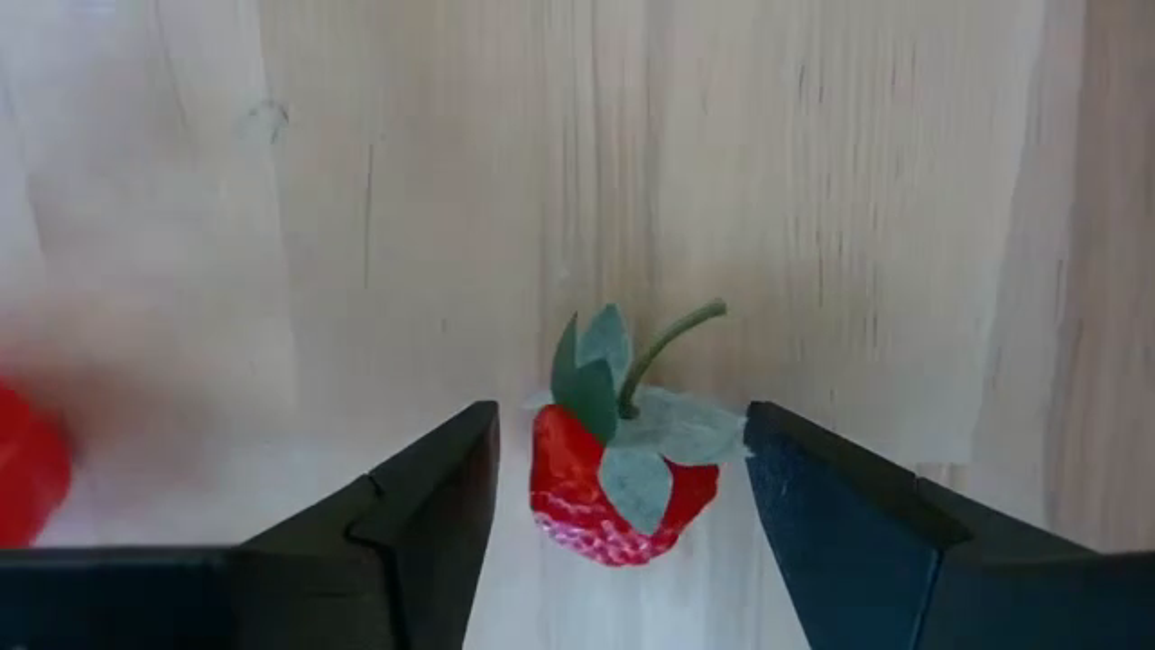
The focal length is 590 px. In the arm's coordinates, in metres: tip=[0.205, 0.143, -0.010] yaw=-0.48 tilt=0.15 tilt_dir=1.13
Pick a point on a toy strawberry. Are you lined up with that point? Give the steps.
Toy strawberry: pixel (627, 454)
Spot straight below the gripper: (636, 432)
Gap right in the image ~ -0.003 m
Gap up in the image ~ 0.002 m
Image right, in the arm's axes = (cos(yaw), sin(yaw)) = (cos(-0.48), sin(-0.48)) = (0.887, -0.462)
Image up, in the arm's axes = (-sin(yaw), cos(yaw)) = (0.462, 0.887)
Move = gap right * image right + gap up * image up = -0.003 * (0.887, -0.462) + 0.002 * (0.462, 0.887) = (-0.002, 0.003) m
Goal = tip + move = (0.205, 0.143) + (-0.002, 0.003) = (0.203, 0.146) m
Distance to move = sqrt((-0.002)**2 + 0.003**2) = 0.004 m
Lined up (within 0.02 m)? 0.004 < 0.02, so yes
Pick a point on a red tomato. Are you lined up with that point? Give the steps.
Red tomato: pixel (33, 450)
Spot straight below the gripper: (636, 432)
Gap right in the image ~ -0.110 m
Gap up in the image ~ -0.001 m
Image right, in the arm's axes = (cos(yaw), sin(yaw)) = (cos(-0.48), sin(-0.48)) = (0.887, -0.462)
Image up, in the arm's axes = (-sin(yaw), cos(yaw)) = (0.462, 0.887)
Move = gap right * image right + gap up * image up = -0.110 * (0.887, -0.462) + (-0.001) * (0.462, 0.887) = (-0.098, 0.050) m
Goal = tip + move = (0.205, 0.143) + (-0.098, 0.050) = (0.107, 0.193) m
Distance to move = sqrt((-0.098)**2 + 0.050**2) = 0.110 m
Lined up (within 0.02 m)? 0.110 >= 0.02, so no
